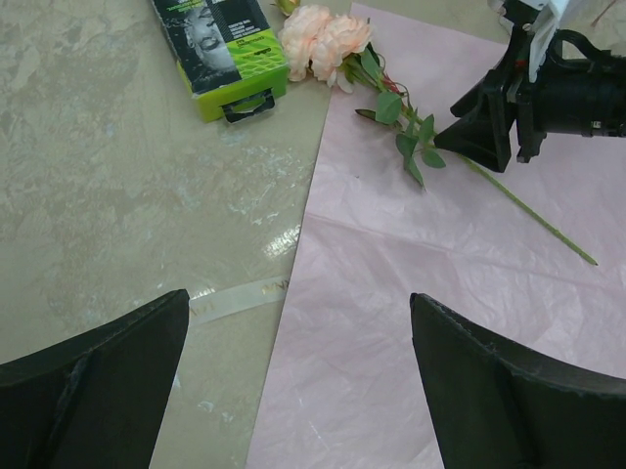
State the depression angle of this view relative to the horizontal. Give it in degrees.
78 degrees
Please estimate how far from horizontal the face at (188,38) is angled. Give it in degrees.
1 degree
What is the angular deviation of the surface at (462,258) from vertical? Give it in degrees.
89 degrees
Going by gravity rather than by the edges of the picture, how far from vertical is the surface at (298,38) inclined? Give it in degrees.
54 degrees
